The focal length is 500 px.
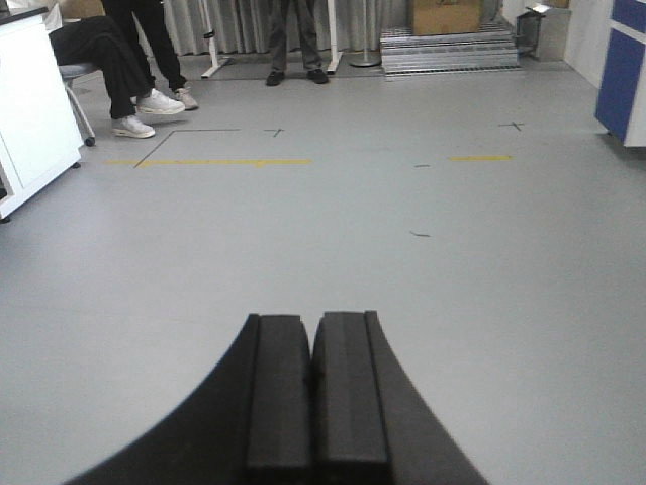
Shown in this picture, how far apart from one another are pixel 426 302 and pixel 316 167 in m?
1.081

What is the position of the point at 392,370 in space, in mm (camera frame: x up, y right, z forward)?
(-29, 16, 115)

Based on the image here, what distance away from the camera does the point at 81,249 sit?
1.882 metres

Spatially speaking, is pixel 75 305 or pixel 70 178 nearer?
pixel 75 305

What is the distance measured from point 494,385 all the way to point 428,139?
1.607 m

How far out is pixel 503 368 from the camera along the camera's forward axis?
1271 millimetres

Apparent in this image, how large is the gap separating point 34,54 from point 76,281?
3.892 ft

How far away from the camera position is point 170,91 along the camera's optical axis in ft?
12.043

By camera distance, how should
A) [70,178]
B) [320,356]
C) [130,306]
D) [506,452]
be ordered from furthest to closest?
1. [70,178]
2. [130,306]
3. [506,452]
4. [320,356]

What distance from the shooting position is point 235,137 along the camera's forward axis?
2.793 meters

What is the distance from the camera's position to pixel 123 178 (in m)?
2.415

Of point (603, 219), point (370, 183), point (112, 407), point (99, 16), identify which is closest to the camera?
point (112, 407)

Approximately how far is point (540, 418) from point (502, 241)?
72.8cm

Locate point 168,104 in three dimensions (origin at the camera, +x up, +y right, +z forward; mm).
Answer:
(842, -946, 3005)

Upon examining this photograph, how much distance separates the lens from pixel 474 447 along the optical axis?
1.095 metres

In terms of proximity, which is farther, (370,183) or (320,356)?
(370,183)

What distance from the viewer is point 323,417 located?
97mm

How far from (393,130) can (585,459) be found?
1977mm

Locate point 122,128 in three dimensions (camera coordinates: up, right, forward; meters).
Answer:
(0.674, -1.178, 2.895)

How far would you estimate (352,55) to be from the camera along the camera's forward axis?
4281 mm

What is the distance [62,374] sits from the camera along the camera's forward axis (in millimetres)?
1349

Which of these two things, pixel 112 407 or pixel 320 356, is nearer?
pixel 320 356

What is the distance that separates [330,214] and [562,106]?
170.9 cm
